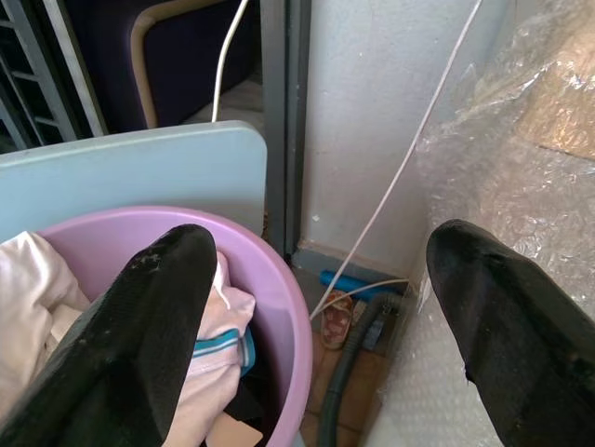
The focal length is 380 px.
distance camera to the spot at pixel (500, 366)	0.071 m
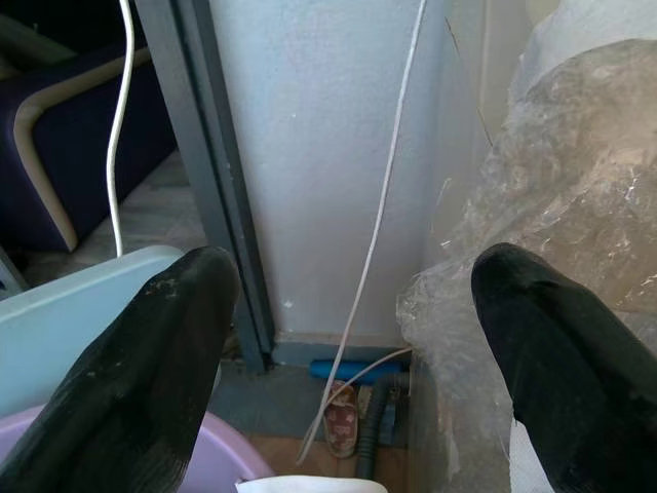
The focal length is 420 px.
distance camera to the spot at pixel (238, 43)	0.641 m
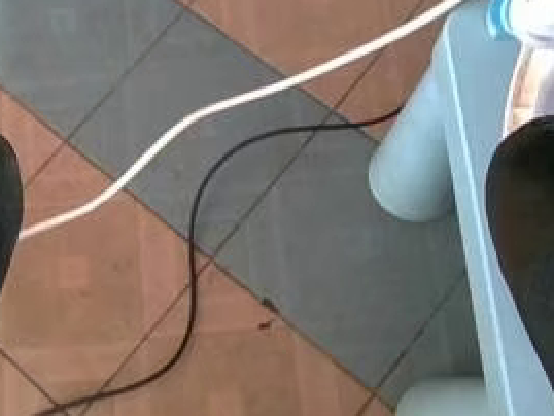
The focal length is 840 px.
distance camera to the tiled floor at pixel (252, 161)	0.841 m
